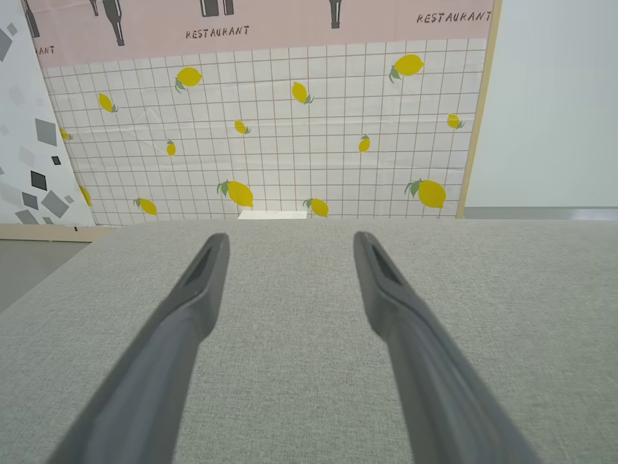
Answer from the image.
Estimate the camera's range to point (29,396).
22.1 centimeters
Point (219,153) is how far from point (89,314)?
71.1 centimeters
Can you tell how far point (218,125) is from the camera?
89.0 centimeters
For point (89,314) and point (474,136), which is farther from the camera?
point (474,136)
